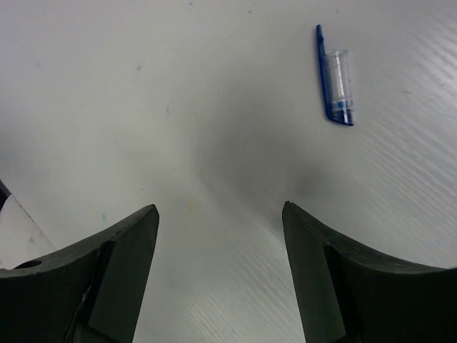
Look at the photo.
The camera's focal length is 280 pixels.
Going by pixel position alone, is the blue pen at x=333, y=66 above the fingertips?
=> Yes.
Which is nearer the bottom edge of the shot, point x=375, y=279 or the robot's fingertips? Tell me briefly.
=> Point x=375, y=279 is closer to the bottom edge than the robot's fingertips.
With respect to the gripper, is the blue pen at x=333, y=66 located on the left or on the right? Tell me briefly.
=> Should be right.
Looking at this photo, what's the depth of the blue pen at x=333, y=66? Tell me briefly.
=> Somewhere near 140 mm.
